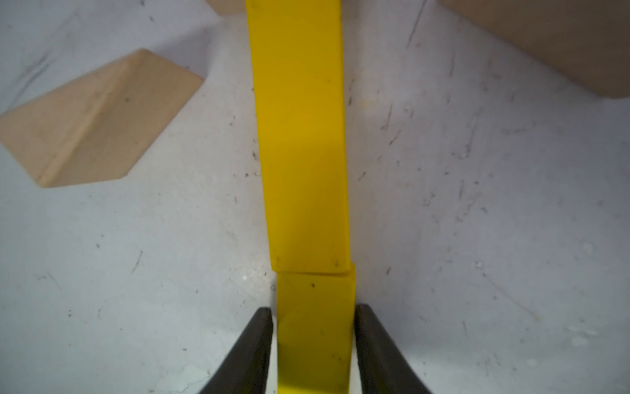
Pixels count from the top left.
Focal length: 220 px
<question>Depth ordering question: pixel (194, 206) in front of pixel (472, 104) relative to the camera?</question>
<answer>no</answer>
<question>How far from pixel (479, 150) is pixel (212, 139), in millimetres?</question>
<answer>about 105 millimetres</answer>
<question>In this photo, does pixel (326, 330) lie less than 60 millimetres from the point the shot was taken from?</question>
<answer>no</answer>
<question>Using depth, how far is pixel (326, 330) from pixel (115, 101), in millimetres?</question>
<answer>about 105 millimetres</answer>
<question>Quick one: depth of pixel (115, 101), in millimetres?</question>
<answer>about 73 millimetres</answer>
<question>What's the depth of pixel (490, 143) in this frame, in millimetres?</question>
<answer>about 80 millimetres</answer>
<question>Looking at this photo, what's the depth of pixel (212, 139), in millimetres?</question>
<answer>about 93 millimetres</answer>
